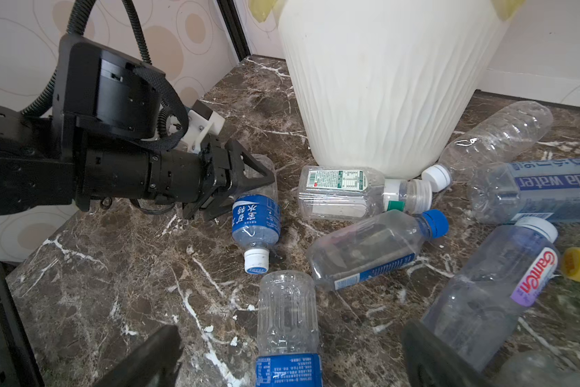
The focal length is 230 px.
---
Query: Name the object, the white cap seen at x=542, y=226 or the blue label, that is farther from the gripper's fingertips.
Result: the white cap
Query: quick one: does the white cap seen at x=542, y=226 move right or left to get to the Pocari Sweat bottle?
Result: left
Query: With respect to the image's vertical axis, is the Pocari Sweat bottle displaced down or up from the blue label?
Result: up
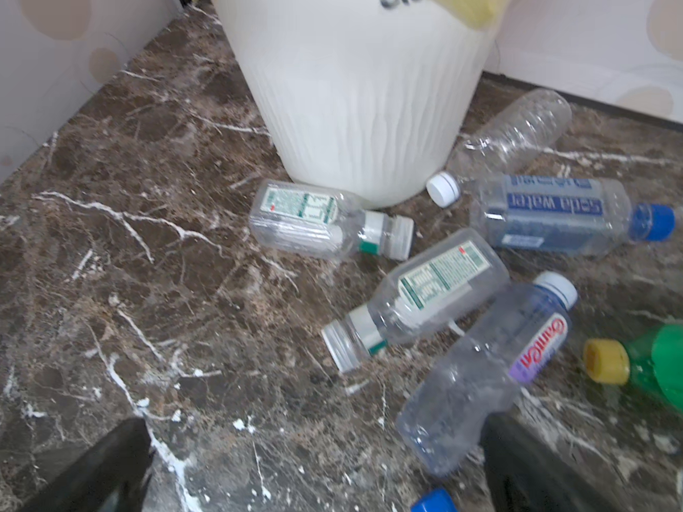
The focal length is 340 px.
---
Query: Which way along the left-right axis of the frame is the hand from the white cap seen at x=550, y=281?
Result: left
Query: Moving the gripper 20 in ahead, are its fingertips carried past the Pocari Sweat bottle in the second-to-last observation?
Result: yes
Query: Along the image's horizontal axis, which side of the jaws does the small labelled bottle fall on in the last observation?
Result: right
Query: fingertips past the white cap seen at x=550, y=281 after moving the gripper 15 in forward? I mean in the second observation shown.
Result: yes
